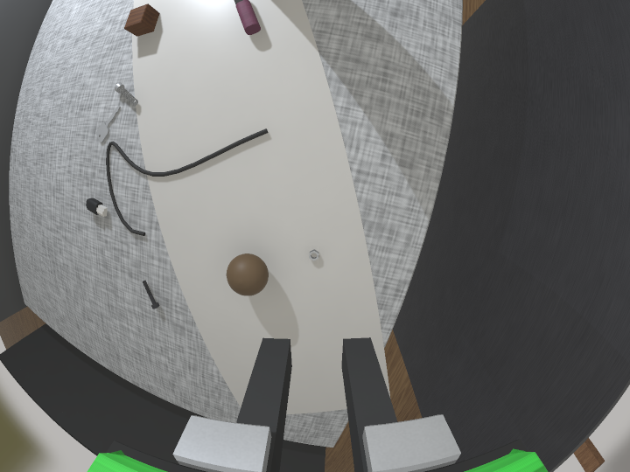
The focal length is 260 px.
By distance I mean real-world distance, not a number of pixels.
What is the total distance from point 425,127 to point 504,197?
0.926ft

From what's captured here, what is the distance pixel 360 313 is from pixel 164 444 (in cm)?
48.3

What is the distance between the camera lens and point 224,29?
0.21m

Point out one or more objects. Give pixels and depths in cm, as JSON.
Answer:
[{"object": "ball", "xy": [247, 274], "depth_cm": 23.0}, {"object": "bolt", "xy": [150, 295], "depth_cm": 28.5}, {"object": "nut", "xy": [313, 258], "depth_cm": 26.1}, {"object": "plug", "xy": [248, 17], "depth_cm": 19.3}, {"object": "key", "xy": [104, 127], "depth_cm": 24.2}]

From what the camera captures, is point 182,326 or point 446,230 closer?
point 182,326

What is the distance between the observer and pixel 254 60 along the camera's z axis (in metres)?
0.22

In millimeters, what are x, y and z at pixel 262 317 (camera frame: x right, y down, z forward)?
(-60, 95, 285)

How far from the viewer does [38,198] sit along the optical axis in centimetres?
27.9

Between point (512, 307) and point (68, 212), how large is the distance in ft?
2.34

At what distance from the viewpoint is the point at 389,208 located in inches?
9.77

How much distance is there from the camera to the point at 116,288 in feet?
0.98

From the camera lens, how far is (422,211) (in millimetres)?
246

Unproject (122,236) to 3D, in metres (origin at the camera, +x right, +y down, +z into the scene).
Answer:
(-0.257, 0.001, 0.278)

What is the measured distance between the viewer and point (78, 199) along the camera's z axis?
272 mm

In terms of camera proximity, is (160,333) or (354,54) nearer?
(354,54)

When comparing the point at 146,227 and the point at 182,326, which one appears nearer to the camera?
the point at 146,227

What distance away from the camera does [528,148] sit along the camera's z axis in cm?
31.6

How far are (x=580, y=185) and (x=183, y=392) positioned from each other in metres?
0.66
